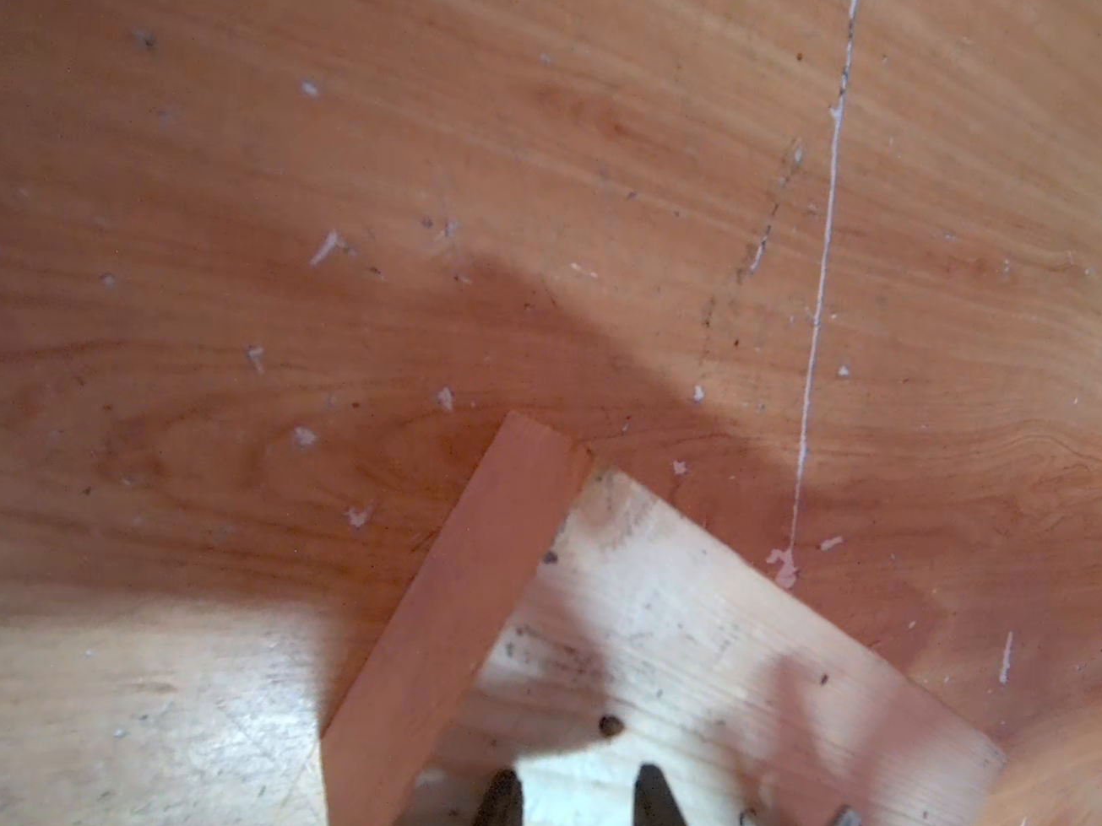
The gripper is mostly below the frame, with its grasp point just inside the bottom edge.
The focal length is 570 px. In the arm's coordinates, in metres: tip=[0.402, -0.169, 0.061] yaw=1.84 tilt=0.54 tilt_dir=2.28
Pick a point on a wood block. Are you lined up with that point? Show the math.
Wood block: pixel (594, 655)
Spot straight below the gripper: (557, 772)
Gap right in the picture ~ 0.008 m
Gap up in the picture ~ 0.020 m
Picture right, in the arm's axes = (cos(yaw), sin(yaw)) = (cos(1.84), sin(1.84)) = (-0.266, 0.964)
Picture up, in the arm's axes = (-sin(yaw), cos(yaw)) = (-0.964, -0.266)
Move = gap right * picture right + gap up * picture up = 0.008 * (-0.266, 0.964) + 0.020 * (-0.964, -0.266) = (-0.021, 0.002) m
New position = tip + move = (0.402, -0.169) + (-0.021, 0.002) = (0.381, -0.167) m
Length of the move = sqrt((-0.021)**2 + 0.002**2) = 0.021 m
Lined up (within 0.02 m)? 0.021 >= 0.02, so no
